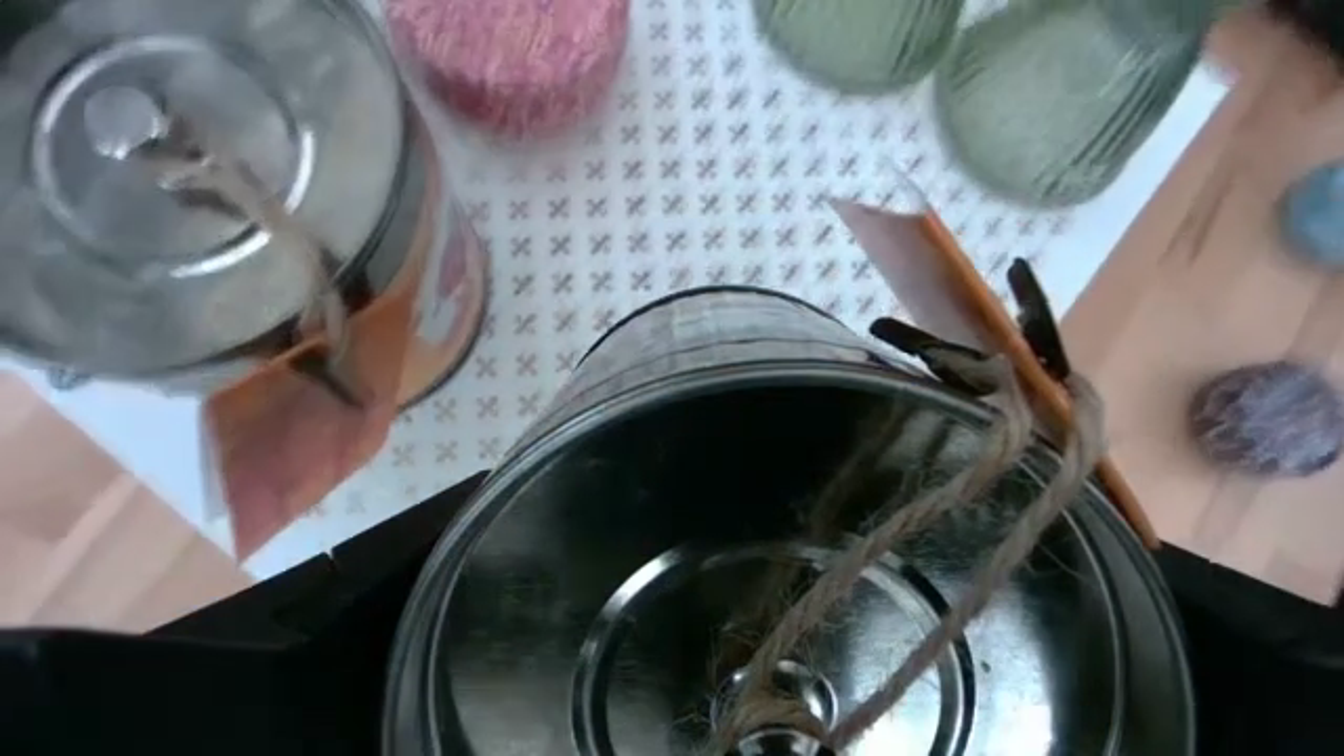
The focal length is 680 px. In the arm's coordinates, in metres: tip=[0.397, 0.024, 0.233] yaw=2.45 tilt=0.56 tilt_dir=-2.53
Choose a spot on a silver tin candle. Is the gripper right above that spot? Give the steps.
Silver tin candle: at (780, 523)
Spot straight below the gripper: (740, 503)
Gap right in the image ≈ -0.004 m
Gap up in the image ≈ -0.003 m
Image right, in the arm's axes = (cos(yaw), sin(yaw)) = (cos(2.45), sin(2.45)) = (-0.770, 0.638)
Image up, in the arm's axes = (-sin(yaw), cos(yaw)) = (-0.638, -0.770)
Move = gap right · image right + gap up · image up = -0.004 · (-0.770, 0.638) + (-0.003) · (-0.638, -0.770) = (0.005, 0.000) m
Goal = tip + move = (0.397, 0.024) + (0.005, 0.000) = (0.402, 0.024) m
Distance to move = √(0.005² + 0.000²) = 0.005 m
Lined up (within 0.02 m)? 0.005 < 0.02, so yes
